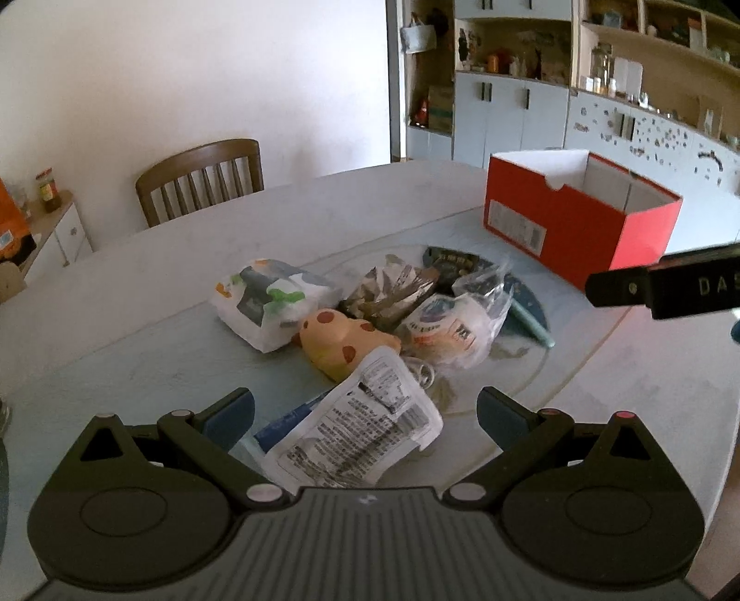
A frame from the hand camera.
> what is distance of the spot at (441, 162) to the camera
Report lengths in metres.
0.73 metres
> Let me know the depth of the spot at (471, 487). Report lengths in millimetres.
60 millimetres
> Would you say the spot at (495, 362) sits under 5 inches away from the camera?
no
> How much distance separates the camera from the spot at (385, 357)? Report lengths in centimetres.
23 centimetres
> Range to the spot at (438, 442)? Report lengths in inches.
9 inches
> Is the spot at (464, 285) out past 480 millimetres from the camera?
no
